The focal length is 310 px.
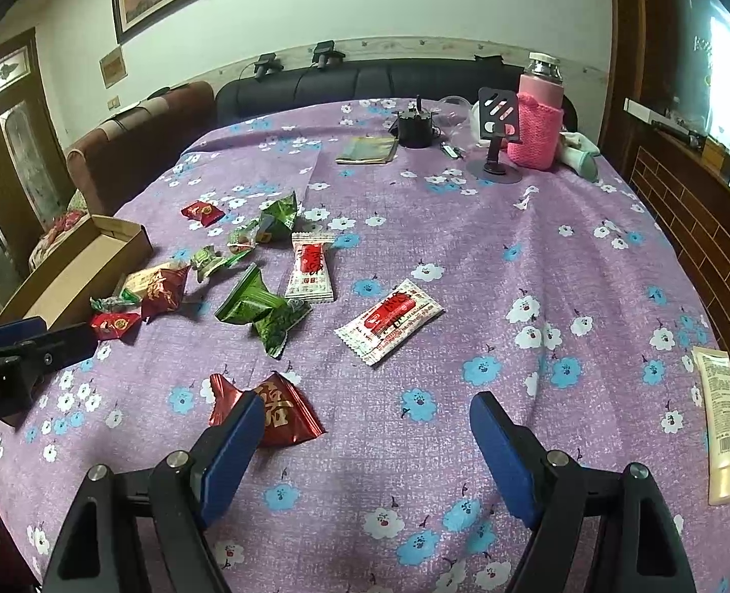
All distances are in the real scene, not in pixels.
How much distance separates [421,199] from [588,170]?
0.286 m

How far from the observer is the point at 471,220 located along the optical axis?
30.1 cm

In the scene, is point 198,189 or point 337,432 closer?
point 337,432

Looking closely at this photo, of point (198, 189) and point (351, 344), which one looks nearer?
point (351, 344)

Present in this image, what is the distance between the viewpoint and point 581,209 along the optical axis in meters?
0.304

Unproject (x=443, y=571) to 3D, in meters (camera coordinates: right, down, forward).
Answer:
(0.038, 0.131, 0.103)

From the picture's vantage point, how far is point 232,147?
564mm

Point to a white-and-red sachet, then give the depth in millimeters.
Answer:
[389,320], 212 millimeters

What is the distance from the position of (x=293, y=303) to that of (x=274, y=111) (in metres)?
1.492

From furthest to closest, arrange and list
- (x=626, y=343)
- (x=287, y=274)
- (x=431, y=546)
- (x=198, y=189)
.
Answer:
(x=198, y=189), (x=287, y=274), (x=626, y=343), (x=431, y=546)

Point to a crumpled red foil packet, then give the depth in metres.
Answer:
[283, 414], 0.169 metres

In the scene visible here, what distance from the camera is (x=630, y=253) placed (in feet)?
0.762

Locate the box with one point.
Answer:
(80,267)

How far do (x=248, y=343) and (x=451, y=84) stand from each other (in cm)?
142.8

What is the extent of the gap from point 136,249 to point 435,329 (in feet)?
1.139

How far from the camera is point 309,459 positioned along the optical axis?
15.9cm

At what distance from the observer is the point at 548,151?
37.1 centimetres

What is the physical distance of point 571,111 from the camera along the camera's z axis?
107.0cm

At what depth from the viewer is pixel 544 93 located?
313 mm

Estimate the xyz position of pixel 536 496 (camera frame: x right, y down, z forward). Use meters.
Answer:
(0.043, 0.050, 0.058)
